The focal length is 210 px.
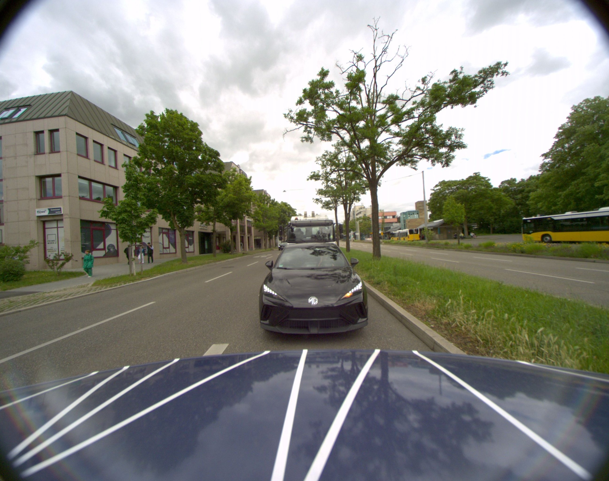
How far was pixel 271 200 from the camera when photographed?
5081cm

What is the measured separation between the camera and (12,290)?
958cm

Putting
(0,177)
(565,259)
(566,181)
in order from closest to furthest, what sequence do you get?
(565,259) < (0,177) < (566,181)

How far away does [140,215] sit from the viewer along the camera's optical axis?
37.3ft

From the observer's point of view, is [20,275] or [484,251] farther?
[484,251]

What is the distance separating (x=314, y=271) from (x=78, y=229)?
20423 millimetres

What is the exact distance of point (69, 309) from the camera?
6.03m

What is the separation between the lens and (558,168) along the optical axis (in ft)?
85.3

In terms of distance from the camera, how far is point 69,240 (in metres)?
15.3

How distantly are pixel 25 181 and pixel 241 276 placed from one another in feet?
62.1

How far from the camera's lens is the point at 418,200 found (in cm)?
6575

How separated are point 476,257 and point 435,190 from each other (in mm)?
35116

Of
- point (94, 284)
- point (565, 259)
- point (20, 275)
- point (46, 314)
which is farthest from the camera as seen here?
point (565, 259)

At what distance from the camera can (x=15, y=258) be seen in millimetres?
12353

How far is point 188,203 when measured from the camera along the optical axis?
15.8m

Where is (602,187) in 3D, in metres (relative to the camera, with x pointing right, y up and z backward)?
(30.01, 5.57, -21.66)

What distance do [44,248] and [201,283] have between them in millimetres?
16229

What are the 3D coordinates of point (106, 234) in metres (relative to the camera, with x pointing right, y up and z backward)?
(-16.94, 0.69, -18.18)

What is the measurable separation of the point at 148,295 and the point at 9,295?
6.98 meters

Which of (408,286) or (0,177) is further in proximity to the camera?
(0,177)

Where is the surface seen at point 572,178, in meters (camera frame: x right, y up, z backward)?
(30.80, 7.43, -24.72)

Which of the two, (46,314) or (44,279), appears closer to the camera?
(46,314)

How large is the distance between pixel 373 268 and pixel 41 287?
51.5 ft
